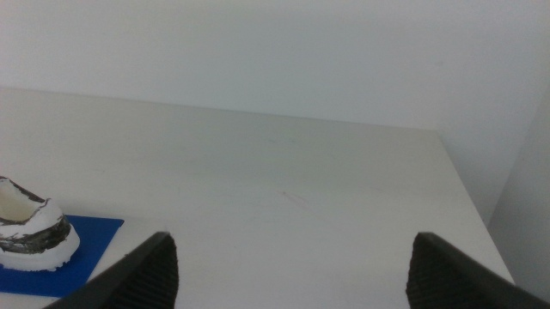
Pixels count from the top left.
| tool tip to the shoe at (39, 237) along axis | 18.4 centimeters |
